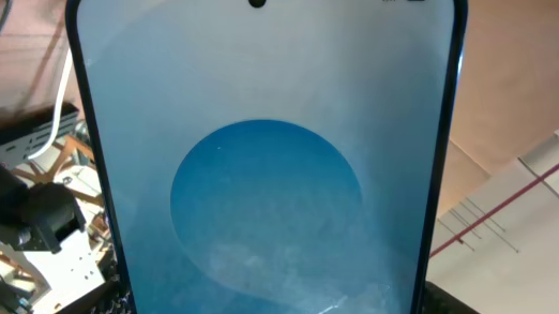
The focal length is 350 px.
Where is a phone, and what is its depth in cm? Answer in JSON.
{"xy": [268, 87], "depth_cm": 7.2}
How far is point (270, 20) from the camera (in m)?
0.07
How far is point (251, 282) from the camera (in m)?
0.09
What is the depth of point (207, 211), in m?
0.08
